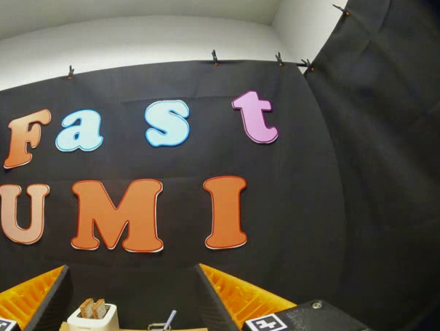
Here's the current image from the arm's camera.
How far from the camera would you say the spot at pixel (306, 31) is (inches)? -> 67.5 inches
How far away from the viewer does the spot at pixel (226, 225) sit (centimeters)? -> 81.3 centimeters
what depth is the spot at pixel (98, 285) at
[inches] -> 25.9 inches
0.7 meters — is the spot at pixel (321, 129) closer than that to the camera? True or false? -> false
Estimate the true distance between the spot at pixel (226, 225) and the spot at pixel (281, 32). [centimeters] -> 227.7 centimeters
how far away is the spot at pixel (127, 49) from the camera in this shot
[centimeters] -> 165.3 centimeters
